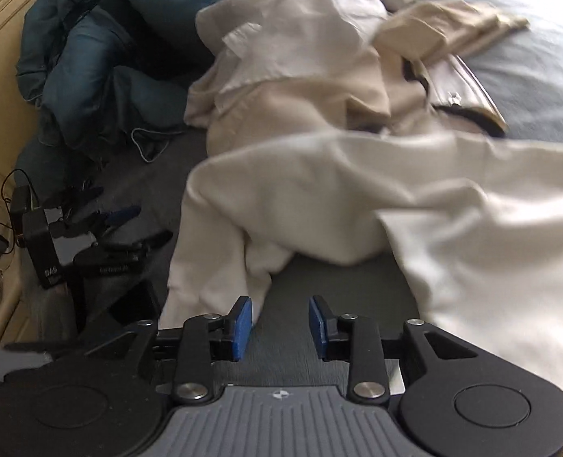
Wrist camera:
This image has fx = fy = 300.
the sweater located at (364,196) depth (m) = 0.213
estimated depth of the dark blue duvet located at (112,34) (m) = 0.423
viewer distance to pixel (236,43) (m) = 0.311
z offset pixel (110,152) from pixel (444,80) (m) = 0.240
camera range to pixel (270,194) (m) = 0.231
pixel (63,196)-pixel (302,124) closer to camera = pixel (302,124)
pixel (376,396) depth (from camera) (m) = 0.055
